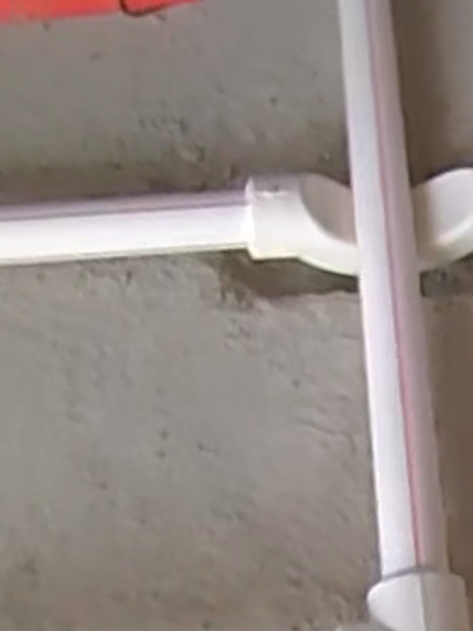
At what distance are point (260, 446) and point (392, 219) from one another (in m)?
0.111

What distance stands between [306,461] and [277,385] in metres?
0.038

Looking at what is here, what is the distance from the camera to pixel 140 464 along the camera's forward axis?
0.468 metres

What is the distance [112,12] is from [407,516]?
1.048 feet

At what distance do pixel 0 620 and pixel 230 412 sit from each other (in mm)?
128

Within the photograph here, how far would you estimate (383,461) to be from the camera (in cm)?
42.7

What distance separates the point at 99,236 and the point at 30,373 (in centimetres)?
6.8

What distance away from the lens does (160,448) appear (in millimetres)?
471

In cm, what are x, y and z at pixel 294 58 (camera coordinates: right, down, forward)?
(3.0, -12.8, 57.2)

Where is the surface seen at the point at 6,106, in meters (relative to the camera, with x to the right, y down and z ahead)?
(-0.113, -0.102, 0.571)

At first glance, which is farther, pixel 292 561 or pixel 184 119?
pixel 184 119

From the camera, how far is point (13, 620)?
1.437 ft

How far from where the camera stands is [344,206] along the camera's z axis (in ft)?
1.629

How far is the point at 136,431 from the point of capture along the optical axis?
475 mm

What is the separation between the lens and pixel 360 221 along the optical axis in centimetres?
48.6

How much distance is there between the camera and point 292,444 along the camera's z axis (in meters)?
0.471

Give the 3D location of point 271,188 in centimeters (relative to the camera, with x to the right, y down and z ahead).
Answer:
(1.5, -5.4, 48.3)

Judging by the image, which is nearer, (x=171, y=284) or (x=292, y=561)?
(x=292, y=561)

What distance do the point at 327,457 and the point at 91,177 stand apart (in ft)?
0.604

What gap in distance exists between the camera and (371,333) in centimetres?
45.2
